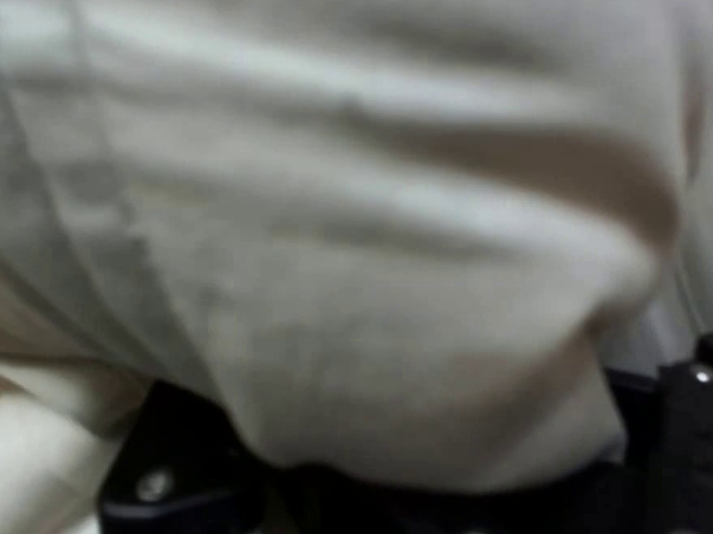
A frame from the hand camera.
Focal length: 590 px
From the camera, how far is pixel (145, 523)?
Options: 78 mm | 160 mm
78 mm
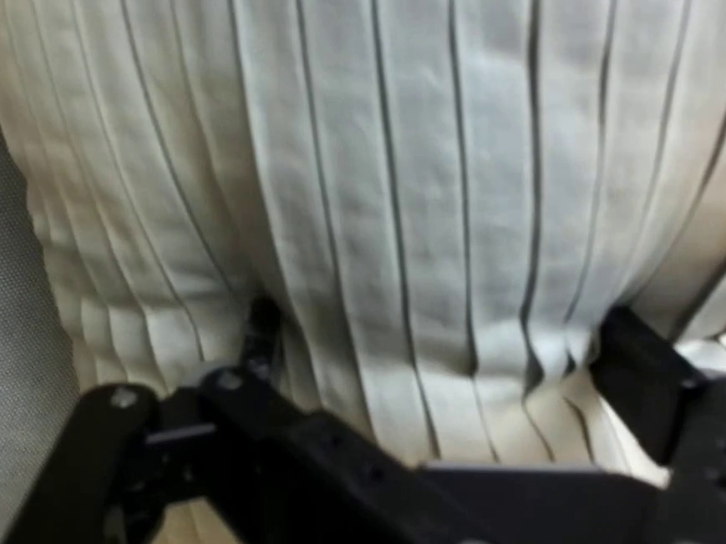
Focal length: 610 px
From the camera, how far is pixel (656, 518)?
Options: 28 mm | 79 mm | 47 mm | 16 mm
79 mm
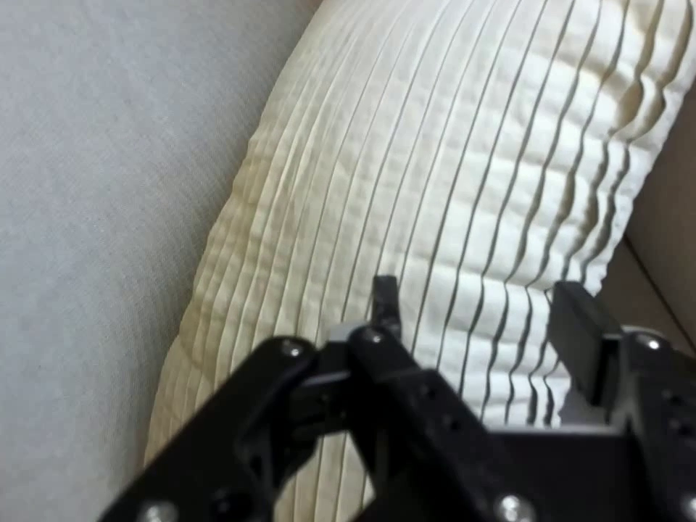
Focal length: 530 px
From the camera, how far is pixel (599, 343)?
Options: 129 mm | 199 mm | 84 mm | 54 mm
129 mm
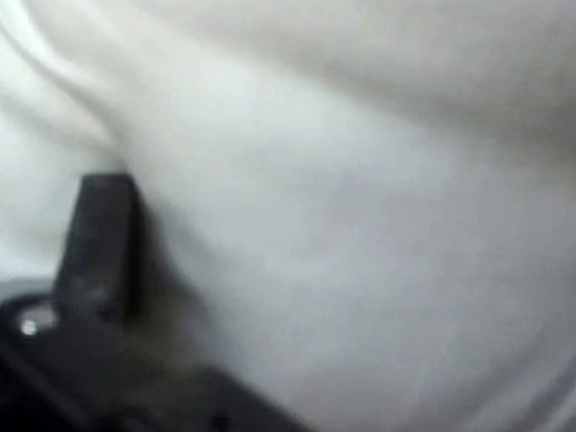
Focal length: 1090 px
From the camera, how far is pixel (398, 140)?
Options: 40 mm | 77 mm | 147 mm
147 mm
